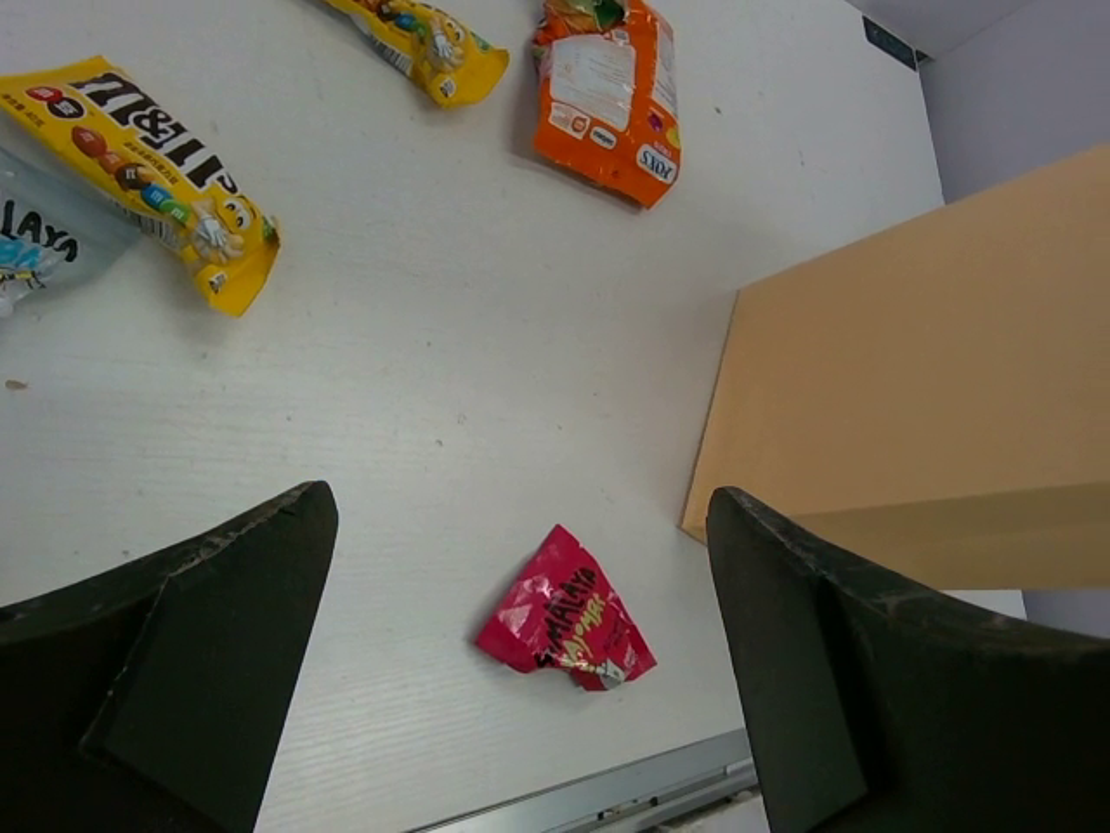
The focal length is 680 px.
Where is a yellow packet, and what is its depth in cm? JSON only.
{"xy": [87, 111], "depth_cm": 27.8}
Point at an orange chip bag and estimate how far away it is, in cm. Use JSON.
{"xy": [602, 51], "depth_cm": 44.8}
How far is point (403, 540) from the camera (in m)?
0.350
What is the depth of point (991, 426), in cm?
31.7
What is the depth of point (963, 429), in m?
0.328
